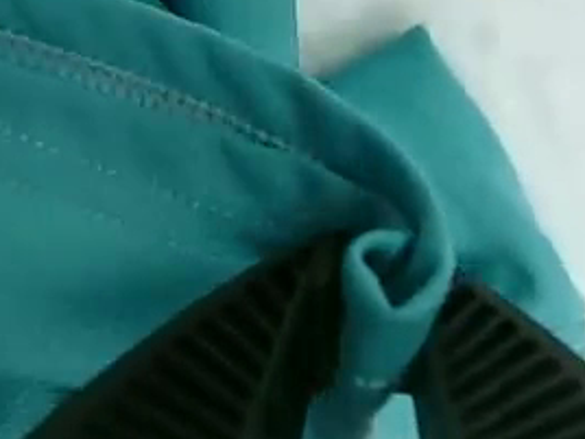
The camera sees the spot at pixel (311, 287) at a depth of 12.4 centimeters.
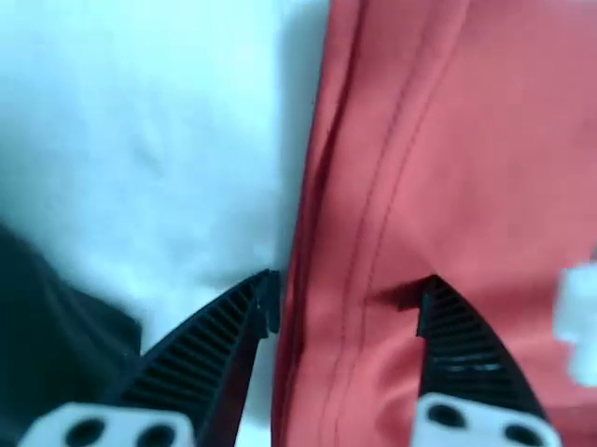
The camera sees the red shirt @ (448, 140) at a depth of 10.5 centimeters.
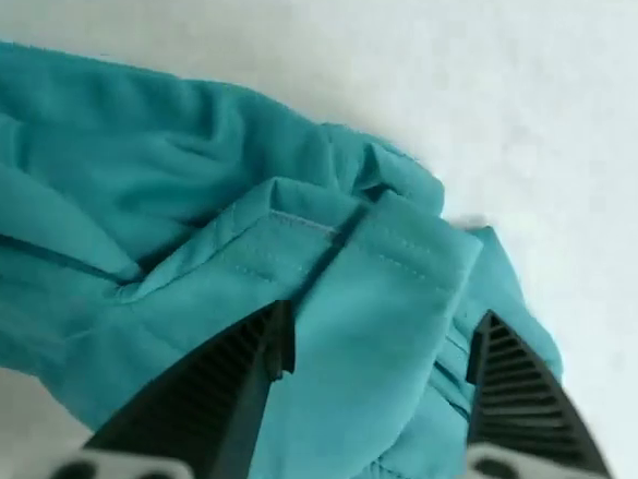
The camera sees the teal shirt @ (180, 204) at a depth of 15.1 centimeters.
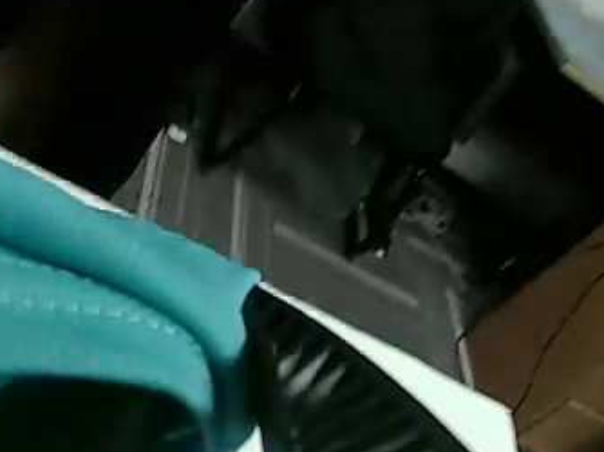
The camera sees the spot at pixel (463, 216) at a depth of 249.8 centimeters.
